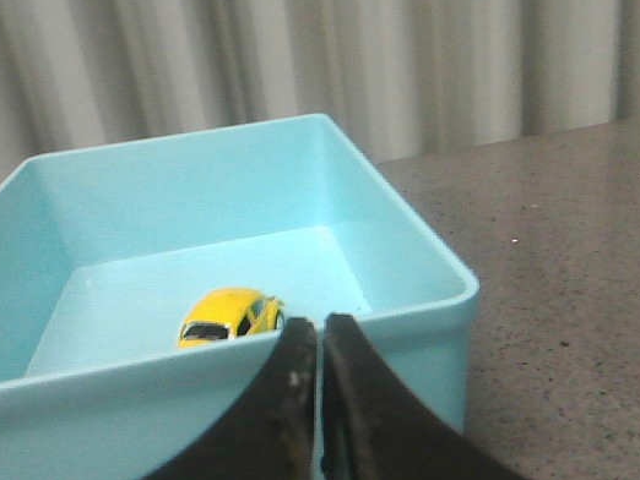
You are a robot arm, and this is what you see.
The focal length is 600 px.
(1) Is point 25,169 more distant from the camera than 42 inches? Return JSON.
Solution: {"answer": false}
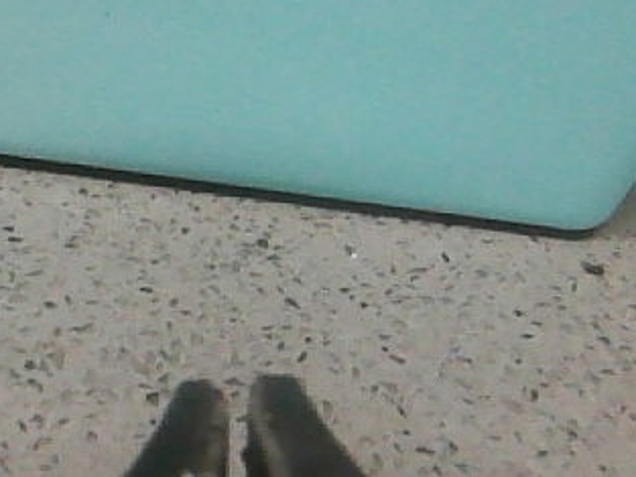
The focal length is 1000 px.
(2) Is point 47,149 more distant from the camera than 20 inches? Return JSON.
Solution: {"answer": false}
